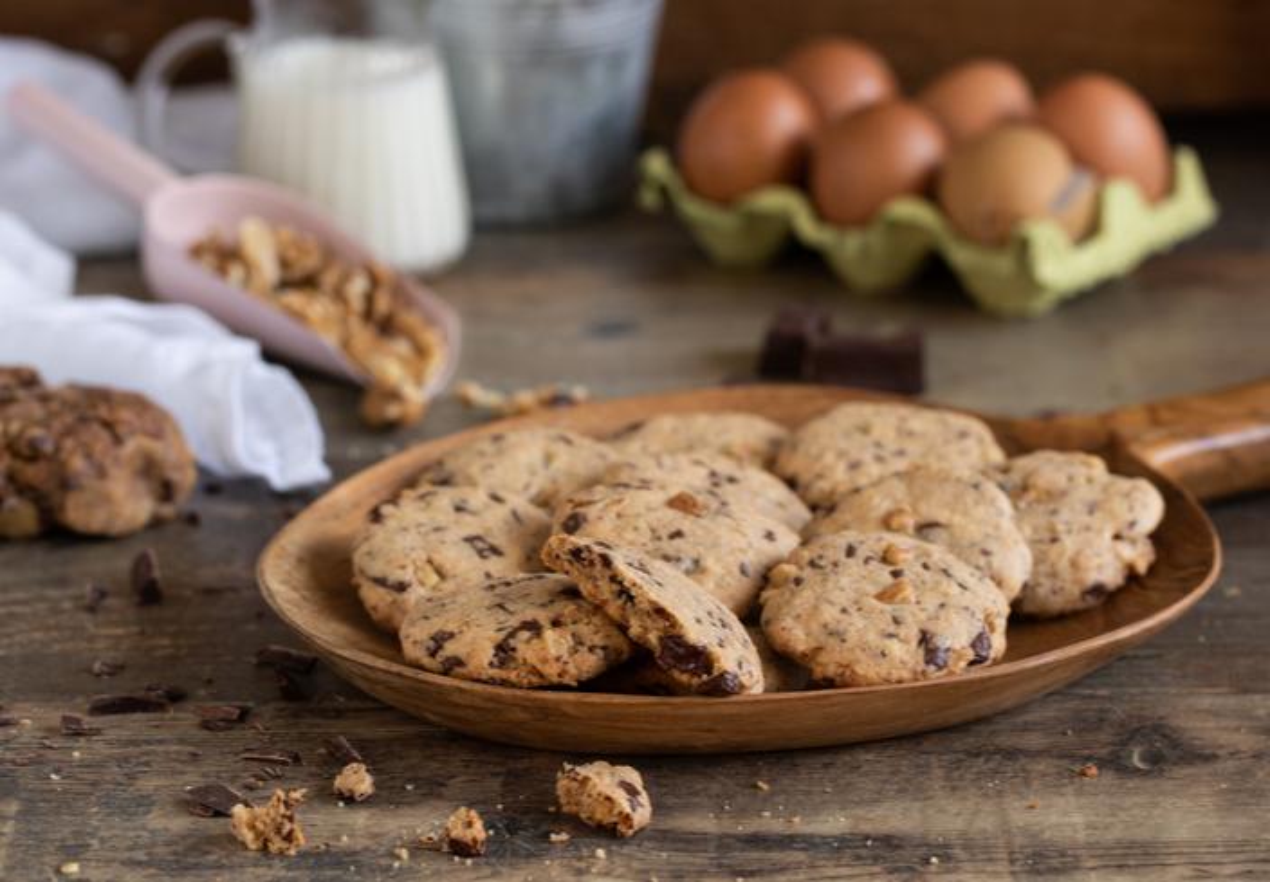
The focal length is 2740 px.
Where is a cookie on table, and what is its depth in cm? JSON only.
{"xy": [883, 610], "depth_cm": 56.4}
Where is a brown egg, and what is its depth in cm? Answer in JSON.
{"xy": [1014, 184], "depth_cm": 77.5}
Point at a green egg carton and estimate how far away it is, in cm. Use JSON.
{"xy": [931, 233], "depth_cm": 79.1}
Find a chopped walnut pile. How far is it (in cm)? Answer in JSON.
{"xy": [336, 309], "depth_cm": 76.1}
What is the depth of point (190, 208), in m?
0.78
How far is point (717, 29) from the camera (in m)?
0.96
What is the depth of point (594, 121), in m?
0.86
